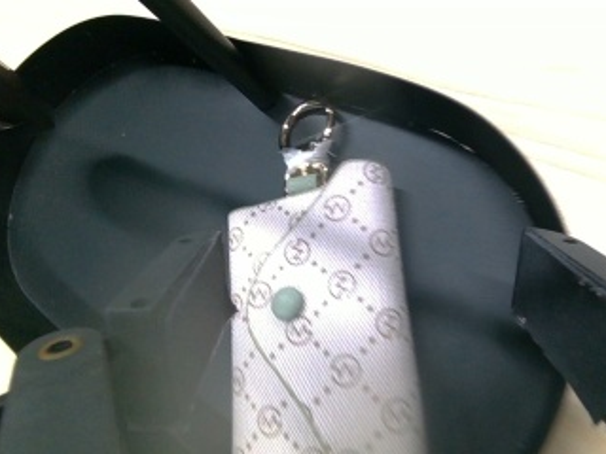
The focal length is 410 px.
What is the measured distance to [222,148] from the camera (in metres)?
0.191

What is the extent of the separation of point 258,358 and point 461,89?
0.121 m

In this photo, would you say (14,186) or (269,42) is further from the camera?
(14,186)

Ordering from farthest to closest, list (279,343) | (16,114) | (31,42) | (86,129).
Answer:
(31,42), (86,129), (16,114), (279,343)

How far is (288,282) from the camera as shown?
0.129 m

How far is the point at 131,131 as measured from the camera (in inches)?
8.73

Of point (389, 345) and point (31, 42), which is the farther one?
point (31, 42)

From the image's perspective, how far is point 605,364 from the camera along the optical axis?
0.066 meters

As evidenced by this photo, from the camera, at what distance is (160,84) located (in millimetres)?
222

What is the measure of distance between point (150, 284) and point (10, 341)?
0.465ft

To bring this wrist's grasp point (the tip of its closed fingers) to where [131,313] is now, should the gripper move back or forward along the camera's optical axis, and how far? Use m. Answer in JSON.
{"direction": "back", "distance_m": 0.044}

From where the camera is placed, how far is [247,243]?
0.128 metres

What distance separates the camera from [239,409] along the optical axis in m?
0.127

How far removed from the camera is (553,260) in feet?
0.258

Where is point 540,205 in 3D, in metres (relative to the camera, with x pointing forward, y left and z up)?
(0.109, -0.066, 0.006)

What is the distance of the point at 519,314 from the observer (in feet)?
0.328

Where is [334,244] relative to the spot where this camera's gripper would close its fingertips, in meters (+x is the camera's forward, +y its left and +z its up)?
(0.015, 0.008, 0.001)

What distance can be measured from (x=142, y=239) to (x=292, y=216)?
3.73 inches

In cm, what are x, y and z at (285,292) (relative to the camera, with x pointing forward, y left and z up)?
(12.7, 0.5, -2.0)

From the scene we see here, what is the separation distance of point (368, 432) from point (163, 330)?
6.7 cm

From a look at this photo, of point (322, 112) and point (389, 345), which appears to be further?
point (322, 112)

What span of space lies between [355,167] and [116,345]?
0.269ft

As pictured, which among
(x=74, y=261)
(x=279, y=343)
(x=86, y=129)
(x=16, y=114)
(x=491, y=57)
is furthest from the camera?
(x=86, y=129)

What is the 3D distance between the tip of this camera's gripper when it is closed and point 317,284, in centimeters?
2.1

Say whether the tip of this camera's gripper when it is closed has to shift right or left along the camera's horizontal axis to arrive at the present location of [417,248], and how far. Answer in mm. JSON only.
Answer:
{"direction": "right", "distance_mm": 22}

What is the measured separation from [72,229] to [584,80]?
9.34 inches

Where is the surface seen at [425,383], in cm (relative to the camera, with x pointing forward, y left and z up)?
(12.7, -3.9, -4.9)
